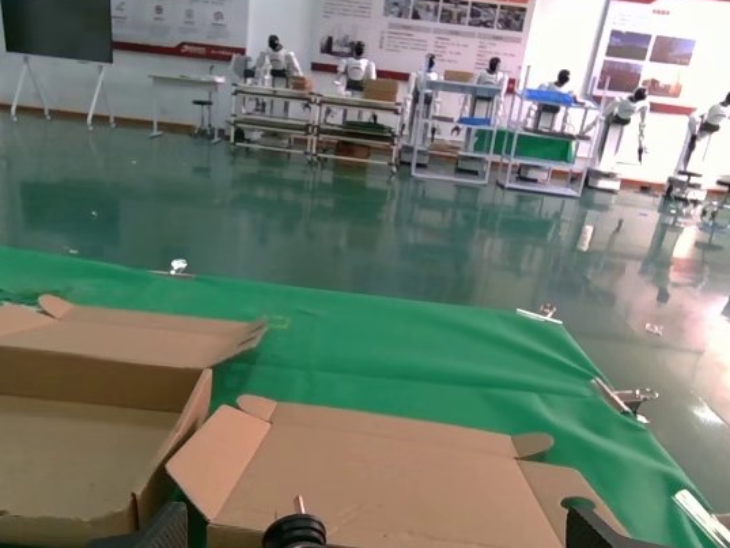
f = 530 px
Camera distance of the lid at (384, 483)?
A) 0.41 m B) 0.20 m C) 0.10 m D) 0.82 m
A

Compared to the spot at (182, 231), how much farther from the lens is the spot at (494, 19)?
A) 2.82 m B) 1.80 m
A

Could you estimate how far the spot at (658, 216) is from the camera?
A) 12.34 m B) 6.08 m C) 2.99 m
B

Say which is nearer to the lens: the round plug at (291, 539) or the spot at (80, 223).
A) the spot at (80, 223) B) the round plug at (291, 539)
B

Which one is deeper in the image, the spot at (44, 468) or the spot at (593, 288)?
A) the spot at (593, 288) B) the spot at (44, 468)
A

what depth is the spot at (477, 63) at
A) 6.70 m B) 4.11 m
A

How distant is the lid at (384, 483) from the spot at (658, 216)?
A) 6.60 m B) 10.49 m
A

